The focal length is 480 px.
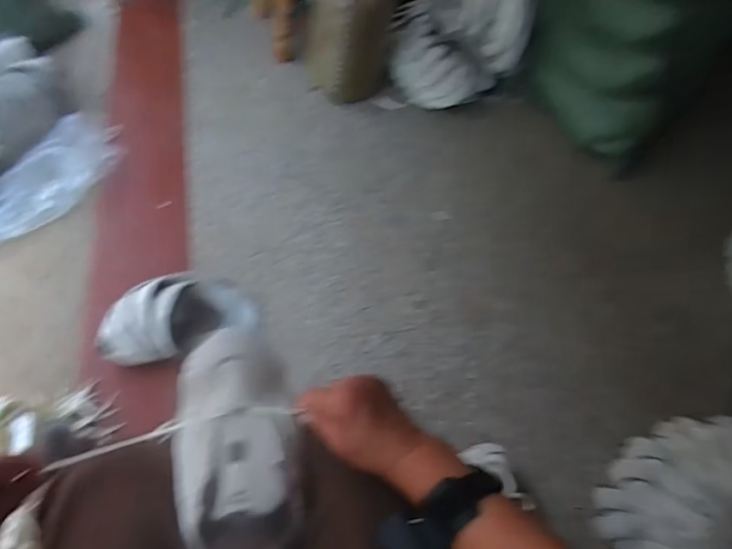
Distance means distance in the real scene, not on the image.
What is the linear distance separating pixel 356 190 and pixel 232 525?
3.267ft

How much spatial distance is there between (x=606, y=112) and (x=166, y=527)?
59.48 inches

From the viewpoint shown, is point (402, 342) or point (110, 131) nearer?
point (402, 342)

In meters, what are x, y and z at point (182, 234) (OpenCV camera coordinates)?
(-0.423, -0.092, 1.081)

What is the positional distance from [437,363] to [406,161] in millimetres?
626

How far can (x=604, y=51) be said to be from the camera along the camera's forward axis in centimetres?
145.8

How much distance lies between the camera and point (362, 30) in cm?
135.8

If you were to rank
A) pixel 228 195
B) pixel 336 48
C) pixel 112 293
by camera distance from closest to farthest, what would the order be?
pixel 112 293 < pixel 228 195 < pixel 336 48

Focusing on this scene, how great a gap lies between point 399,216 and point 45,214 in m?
0.847

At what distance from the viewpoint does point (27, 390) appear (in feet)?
2.747

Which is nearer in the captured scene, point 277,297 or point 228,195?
point 277,297

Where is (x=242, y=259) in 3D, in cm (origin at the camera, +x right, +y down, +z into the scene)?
(-27.4, -3.3, 104.6)

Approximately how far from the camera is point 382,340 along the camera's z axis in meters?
1.020

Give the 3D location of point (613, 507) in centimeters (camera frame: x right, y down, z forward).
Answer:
(43.2, 41.2, 88.5)

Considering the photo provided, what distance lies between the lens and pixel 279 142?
4.481 ft

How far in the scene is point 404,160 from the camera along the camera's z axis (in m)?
1.382

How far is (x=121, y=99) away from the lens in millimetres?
1440

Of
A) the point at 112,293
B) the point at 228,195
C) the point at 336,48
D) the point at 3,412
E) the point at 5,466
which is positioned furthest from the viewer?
the point at 336,48

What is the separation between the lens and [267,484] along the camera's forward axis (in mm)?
419

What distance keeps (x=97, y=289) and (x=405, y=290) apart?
64.9 cm

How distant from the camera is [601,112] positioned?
1.467 metres

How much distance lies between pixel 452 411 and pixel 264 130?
0.933 meters

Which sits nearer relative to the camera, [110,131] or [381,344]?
[381,344]
